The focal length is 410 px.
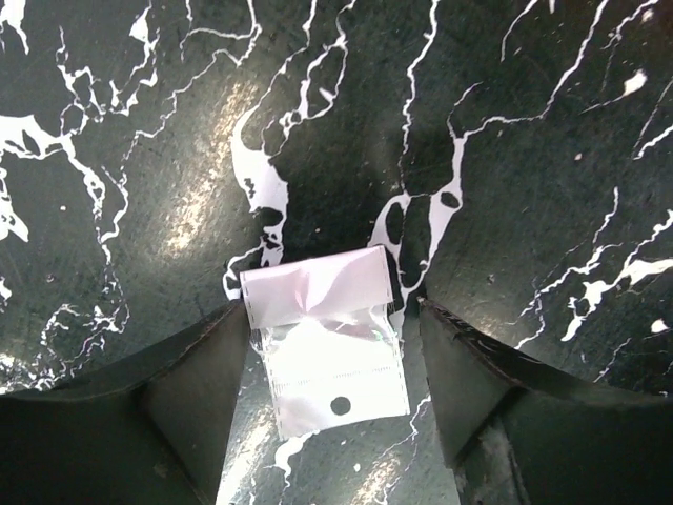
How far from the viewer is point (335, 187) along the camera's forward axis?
5.39 inches

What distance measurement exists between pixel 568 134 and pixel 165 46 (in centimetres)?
12.9

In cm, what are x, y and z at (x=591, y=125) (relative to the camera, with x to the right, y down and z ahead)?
(8.1, -4.2, 13.0)

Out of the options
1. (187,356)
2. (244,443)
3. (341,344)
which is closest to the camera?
(187,356)

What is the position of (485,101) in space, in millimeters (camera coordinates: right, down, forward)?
(46, -49, 128)

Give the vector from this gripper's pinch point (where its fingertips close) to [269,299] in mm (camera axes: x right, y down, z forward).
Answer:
(-22, -4, -6)

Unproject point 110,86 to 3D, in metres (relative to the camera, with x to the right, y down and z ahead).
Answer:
(-0.071, -0.053, 0.126)

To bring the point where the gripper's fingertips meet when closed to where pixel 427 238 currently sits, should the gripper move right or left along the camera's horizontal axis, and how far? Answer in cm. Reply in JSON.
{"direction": "right", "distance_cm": 3.3}

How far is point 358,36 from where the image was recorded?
0.122 meters

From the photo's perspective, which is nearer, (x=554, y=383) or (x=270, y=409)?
(x=554, y=383)

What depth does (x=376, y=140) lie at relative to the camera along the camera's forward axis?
13.2cm

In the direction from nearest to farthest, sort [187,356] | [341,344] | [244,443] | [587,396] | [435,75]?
[587,396] < [187,356] < [435,75] < [341,344] < [244,443]

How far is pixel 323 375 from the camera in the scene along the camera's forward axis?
15.1cm

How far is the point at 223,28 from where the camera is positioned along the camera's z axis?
0.121m

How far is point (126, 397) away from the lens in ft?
0.211

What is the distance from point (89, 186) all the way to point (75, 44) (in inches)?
1.70

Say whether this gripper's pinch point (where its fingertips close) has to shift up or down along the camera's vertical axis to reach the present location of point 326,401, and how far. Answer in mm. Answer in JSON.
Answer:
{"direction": "down", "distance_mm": 35}

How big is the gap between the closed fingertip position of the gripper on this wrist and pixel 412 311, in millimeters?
30

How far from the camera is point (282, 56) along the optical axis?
124mm

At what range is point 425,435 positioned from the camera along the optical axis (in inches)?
6.75

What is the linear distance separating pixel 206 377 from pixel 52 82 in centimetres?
10.4

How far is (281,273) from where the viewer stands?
0.141 meters

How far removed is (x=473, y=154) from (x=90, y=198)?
0.423 ft

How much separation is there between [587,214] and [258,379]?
5.32 inches

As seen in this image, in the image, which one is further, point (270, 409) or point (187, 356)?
point (270, 409)

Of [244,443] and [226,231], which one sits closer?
[226,231]

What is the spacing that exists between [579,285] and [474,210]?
5.0 centimetres
